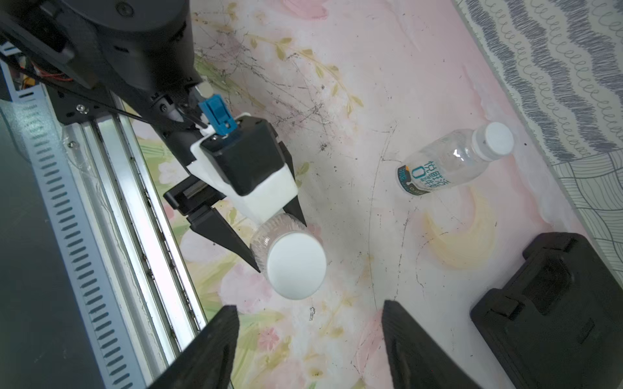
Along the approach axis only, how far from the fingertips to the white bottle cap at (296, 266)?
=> 1.6 inches
